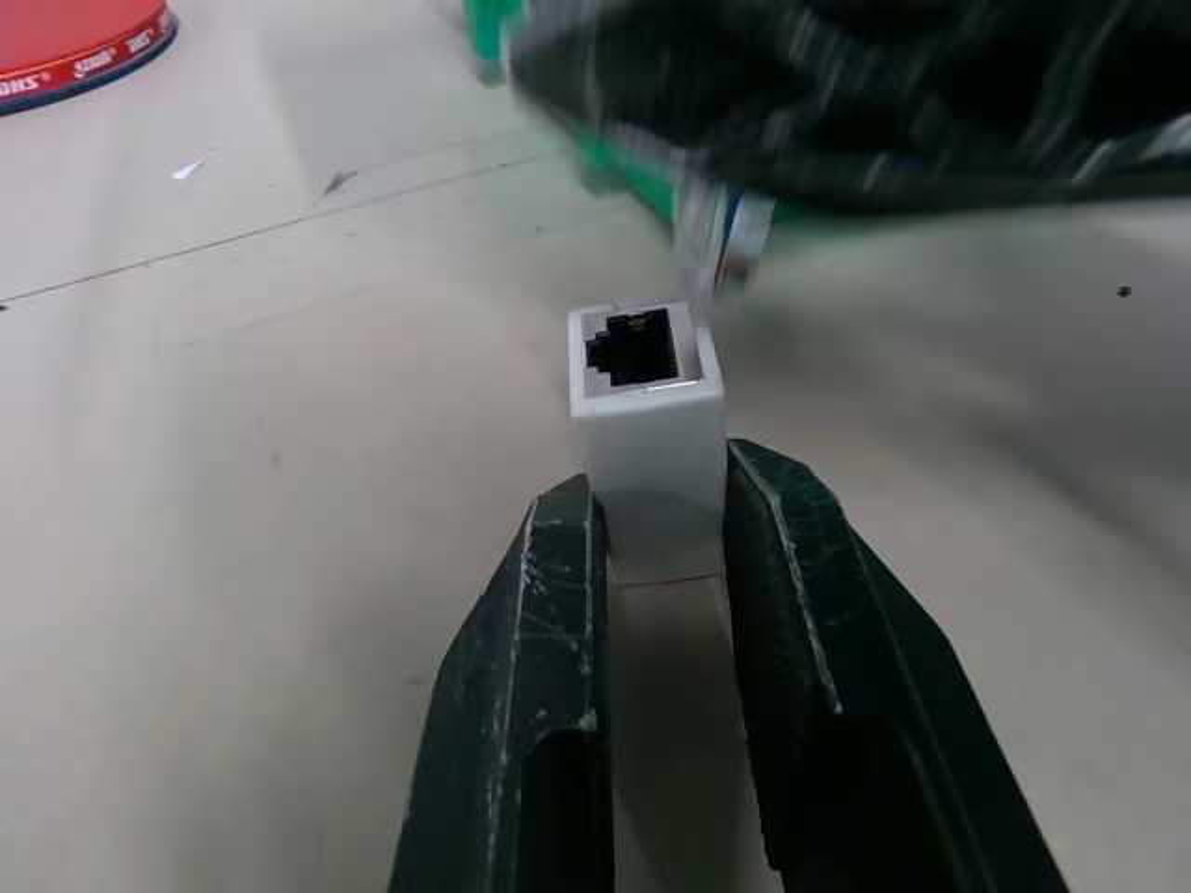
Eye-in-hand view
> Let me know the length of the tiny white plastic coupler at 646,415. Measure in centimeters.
3.8
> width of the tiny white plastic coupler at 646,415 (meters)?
0.017
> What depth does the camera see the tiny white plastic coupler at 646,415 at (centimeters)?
8.3
